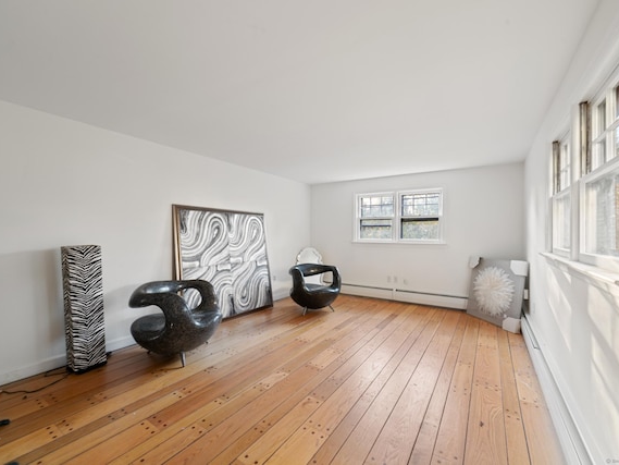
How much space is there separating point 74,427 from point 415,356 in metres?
2.88

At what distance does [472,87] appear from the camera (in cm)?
202

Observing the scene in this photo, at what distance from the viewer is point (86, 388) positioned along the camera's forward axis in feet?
7.71

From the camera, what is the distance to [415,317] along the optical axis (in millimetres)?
4145

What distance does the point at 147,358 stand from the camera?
2888mm

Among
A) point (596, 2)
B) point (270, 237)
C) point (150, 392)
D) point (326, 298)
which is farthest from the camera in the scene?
point (270, 237)

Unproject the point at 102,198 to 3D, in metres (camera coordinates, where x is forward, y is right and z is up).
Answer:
(2.98, -2.23, 0.37)

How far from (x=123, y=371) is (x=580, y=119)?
4.14 metres

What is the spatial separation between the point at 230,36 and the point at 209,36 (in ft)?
0.39

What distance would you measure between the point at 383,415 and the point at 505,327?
2.64m

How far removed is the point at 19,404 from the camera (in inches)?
84.2

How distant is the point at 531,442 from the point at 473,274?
3086 millimetres

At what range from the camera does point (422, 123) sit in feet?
8.84

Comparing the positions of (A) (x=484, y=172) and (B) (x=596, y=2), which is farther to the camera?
(A) (x=484, y=172)

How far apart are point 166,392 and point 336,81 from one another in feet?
9.22

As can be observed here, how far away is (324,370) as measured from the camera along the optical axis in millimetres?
2565

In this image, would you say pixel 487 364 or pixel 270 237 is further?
pixel 270 237

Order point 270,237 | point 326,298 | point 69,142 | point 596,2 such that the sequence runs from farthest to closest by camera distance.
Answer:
point 270,237
point 326,298
point 69,142
point 596,2

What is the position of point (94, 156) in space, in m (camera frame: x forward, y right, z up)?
(2.93, -2.28, 0.81)

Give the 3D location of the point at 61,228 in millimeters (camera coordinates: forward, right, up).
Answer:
(2716, -2431, 43)

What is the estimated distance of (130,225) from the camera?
126 inches

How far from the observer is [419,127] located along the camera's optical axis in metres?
2.81
